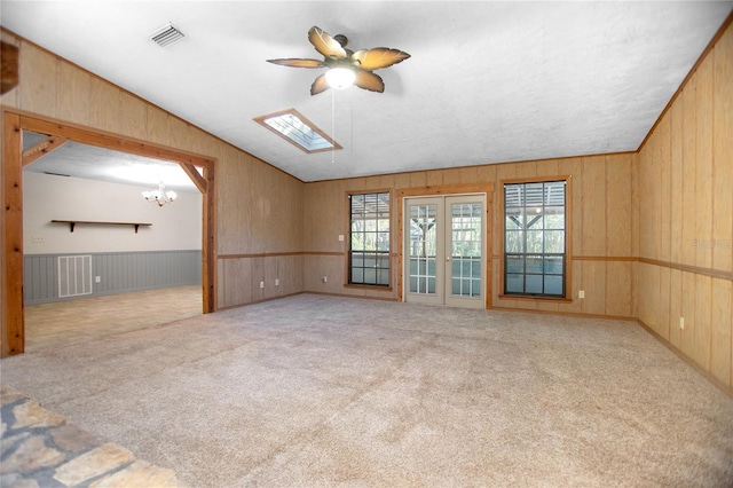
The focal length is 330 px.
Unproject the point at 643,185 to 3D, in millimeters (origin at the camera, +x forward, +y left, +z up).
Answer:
(4723, -3954, 843)

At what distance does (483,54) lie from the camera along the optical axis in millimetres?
3242

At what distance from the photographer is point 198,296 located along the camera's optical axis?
725 cm

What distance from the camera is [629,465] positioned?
69.0 inches

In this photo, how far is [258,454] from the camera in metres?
1.84

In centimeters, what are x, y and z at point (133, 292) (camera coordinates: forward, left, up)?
(766, 540, -113)

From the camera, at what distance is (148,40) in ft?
11.1

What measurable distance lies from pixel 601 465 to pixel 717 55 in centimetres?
345

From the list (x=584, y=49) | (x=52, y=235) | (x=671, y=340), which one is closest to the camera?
(x=584, y=49)

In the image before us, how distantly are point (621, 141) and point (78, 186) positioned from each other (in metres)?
9.86

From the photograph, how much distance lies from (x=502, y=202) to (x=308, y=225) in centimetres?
417

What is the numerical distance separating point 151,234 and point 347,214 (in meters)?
5.02

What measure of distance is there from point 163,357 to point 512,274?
17.8 feet

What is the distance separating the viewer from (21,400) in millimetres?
2445

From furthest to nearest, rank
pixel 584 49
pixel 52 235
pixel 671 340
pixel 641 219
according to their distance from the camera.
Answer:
pixel 52 235 → pixel 641 219 → pixel 671 340 → pixel 584 49

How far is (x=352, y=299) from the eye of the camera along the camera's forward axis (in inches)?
269

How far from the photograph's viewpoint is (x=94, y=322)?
482 cm

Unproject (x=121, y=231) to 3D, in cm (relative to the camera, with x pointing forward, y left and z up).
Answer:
(759, 562, 28)

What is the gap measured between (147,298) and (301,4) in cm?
659

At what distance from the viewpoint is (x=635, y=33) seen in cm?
285

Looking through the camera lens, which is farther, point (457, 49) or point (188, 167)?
point (188, 167)

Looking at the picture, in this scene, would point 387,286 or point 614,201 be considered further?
point 387,286

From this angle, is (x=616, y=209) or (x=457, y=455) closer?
(x=457, y=455)
